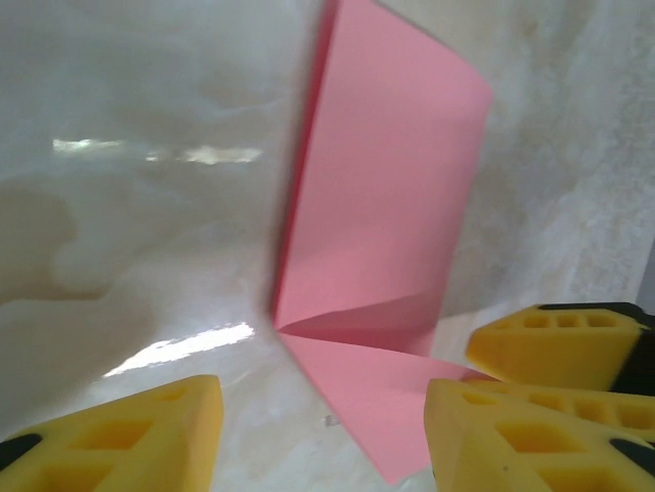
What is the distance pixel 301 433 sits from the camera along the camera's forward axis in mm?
151

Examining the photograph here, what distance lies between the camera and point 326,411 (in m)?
0.158

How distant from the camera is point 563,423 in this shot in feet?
0.225

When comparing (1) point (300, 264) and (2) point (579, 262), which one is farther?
(2) point (579, 262)

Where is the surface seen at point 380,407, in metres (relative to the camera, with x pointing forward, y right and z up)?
(0.177, 0.026, -0.069)

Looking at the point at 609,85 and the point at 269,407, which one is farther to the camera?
the point at 609,85

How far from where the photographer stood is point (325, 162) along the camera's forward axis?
12.6 centimetres

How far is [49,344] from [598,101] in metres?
0.310

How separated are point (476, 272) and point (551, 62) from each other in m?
0.113

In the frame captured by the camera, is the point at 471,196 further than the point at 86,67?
Yes

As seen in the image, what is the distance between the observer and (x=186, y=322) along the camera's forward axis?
109 millimetres

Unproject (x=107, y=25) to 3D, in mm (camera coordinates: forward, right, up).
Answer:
(81, -43, 46)

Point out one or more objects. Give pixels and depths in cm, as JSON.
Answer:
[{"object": "desk", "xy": [155, 257], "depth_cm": 9.9}]

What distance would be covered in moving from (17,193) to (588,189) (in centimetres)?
32.3

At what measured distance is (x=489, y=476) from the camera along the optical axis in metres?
0.060

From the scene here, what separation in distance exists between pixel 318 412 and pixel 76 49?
13.6 cm

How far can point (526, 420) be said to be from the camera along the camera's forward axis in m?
0.070

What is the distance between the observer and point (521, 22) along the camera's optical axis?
0.176m
